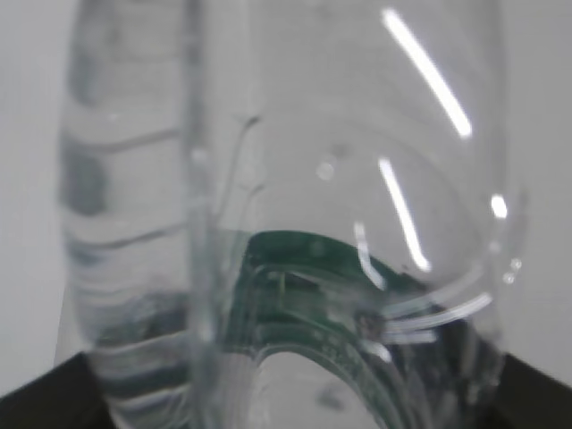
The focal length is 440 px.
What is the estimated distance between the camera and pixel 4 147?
35.1 centimetres

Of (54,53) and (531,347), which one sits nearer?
(531,347)

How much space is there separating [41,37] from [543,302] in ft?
1.53

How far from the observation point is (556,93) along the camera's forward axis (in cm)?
31.0

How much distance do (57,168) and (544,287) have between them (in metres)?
0.43

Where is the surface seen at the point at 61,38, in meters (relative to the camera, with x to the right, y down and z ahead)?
(-0.226, -0.160, 0.442)

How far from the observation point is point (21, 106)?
37.4cm

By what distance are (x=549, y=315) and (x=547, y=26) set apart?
19.9cm

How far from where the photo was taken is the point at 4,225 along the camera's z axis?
0.35 metres

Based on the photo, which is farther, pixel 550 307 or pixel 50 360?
pixel 50 360

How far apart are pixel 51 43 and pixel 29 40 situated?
1.52 inches

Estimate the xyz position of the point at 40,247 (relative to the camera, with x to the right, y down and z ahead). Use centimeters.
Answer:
(-23.0, 4.5, 41.1)

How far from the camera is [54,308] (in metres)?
0.43

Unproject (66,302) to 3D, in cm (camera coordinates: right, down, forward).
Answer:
(-20.4, 9.6, 40.8)

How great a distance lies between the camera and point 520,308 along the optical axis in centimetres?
30.8

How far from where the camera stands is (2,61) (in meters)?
0.35

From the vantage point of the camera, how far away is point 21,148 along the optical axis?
0.38 metres

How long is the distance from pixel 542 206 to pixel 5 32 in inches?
16.84

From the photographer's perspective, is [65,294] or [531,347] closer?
[531,347]

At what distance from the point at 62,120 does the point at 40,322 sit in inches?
7.59

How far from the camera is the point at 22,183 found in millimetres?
378
